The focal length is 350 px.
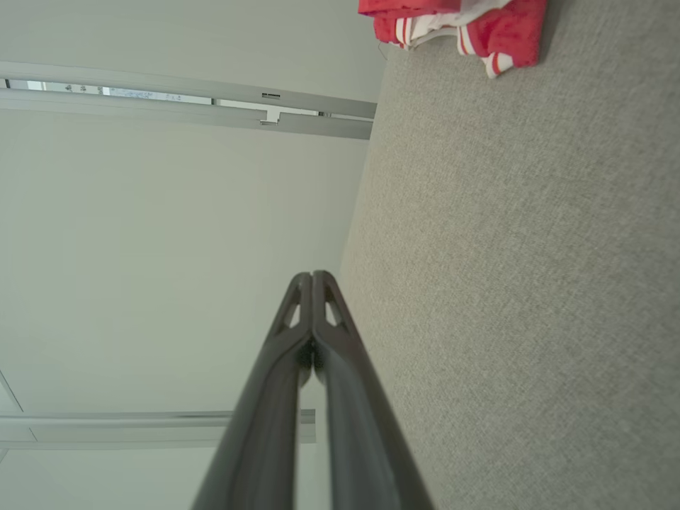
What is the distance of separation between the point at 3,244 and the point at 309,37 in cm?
83.5

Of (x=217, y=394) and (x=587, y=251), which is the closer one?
(x=587, y=251)

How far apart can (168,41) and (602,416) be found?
75.5 centimetres

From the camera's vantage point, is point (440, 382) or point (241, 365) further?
point (241, 365)

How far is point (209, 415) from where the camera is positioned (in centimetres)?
118.5

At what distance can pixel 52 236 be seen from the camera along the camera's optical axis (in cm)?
74.0

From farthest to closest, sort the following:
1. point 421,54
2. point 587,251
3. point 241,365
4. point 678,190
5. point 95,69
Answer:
point 241,365 → point 95,69 → point 421,54 → point 587,251 → point 678,190

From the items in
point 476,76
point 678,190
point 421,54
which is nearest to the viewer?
point 678,190

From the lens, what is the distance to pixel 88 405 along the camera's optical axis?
1.078 m

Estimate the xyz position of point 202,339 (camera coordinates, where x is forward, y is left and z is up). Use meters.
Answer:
(0.996, 0.406, -0.251)

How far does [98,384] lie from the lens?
40.52 inches

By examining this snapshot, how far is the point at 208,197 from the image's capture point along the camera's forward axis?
76.4cm

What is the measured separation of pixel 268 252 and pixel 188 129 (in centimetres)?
33.8

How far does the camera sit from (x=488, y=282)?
20.7 cm

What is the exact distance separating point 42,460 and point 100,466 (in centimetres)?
21.2

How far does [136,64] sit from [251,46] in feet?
0.713

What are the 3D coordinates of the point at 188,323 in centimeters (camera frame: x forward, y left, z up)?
(95.4, 42.9, -19.5)

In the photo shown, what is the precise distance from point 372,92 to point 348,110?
0.058m

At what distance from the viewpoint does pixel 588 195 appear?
154mm

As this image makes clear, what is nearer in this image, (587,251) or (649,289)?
(649,289)

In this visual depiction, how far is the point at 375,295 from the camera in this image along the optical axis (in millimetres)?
367

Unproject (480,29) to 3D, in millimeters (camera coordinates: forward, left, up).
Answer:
(190, -74, 119)

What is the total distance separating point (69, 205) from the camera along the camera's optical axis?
0.710 metres
